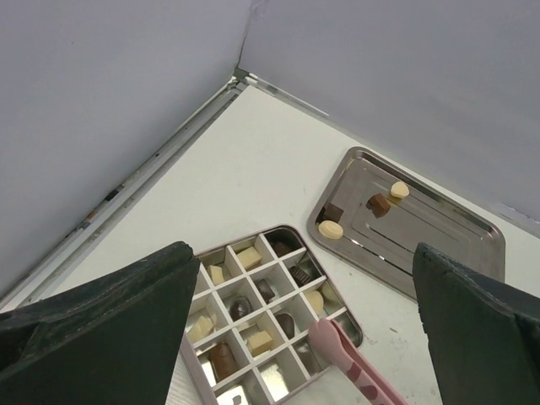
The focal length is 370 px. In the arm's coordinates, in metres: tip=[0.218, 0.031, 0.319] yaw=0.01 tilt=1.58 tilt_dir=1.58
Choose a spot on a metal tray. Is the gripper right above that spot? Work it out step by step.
Metal tray: pixel (274, 373)
Going straight down, the gripper lands at: (210, 392)
Gap right in the picture ≈ 0.070 m
Gap up in the picture ≈ 0.034 m
Picture right, in the arm's axes = (cos(yaw), sin(yaw)) = (cos(0.01), sin(0.01)) = (1.000, 0.010)
Picture up, in the arm's axes = (-sin(yaw), cos(yaw)) = (-0.010, 1.000)
Move = gap right * picture right + gap up * picture up = 0.070 * (1.000, 0.010) + 0.034 * (-0.010, 1.000) = (0.070, 0.035) m
Target = tip + move = (0.218, 0.031) + (0.070, 0.035) = (0.288, 0.066) m
Length of the move = sqrt(0.070^2 + 0.035^2) = 0.078 m
Lined up (within 0.02 m)? 0.078 >= 0.02, so no
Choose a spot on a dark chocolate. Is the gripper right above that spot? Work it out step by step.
Dark chocolate: pixel (264, 288)
Going straight down, the gripper lands at: (210, 392)
Gap right in the picture ≈ 0.045 m
Gap up in the picture ≈ 0.126 m
Picture right, in the arm's axes = (cos(yaw), sin(yaw)) = (cos(0.01), sin(0.01)) = (1.000, 0.010)
Picture up, in the arm's axes = (-sin(yaw), cos(yaw)) = (-0.010, 1.000)
Move = gap right * picture right + gap up * picture up = 0.045 * (1.000, 0.010) + 0.126 * (-0.010, 1.000) = (0.044, 0.126) m
Target = tip + move = (0.218, 0.031) + (0.044, 0.126) = (0.262, 0.157) m
Length of the move = sqrt(0.044^2 + 0.126^2) = 0.133 m
Lined up (within 0.02 m)? 0.133 >= 0.02, so no
